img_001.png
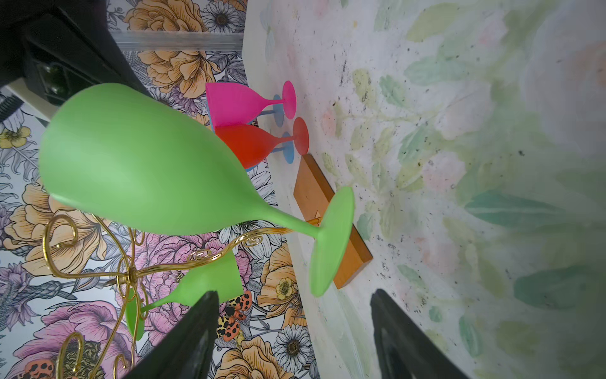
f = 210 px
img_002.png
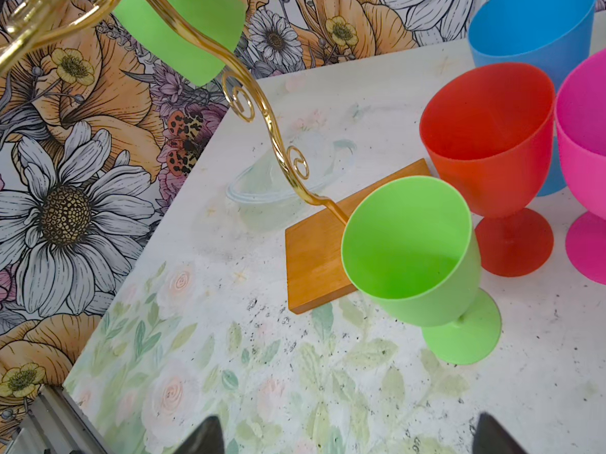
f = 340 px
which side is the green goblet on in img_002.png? Right
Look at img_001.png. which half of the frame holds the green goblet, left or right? Left
